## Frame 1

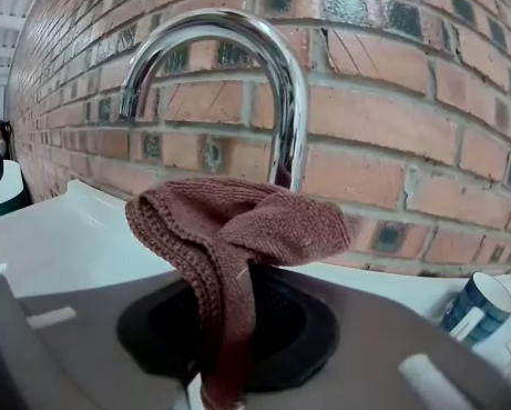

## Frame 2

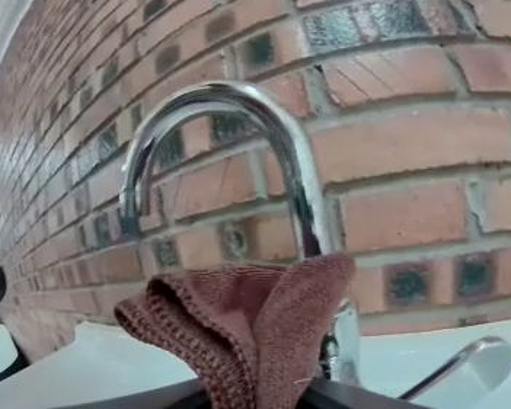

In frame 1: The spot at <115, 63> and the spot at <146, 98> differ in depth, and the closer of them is the spot at <146, 98>.
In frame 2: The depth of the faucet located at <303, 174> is 12 cm.
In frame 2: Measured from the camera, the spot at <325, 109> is 19 cm away.
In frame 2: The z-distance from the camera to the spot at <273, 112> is 13 cm.
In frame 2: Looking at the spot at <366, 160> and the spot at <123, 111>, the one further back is the spot at <123, 111>.
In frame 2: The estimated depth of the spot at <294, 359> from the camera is 7 cm.
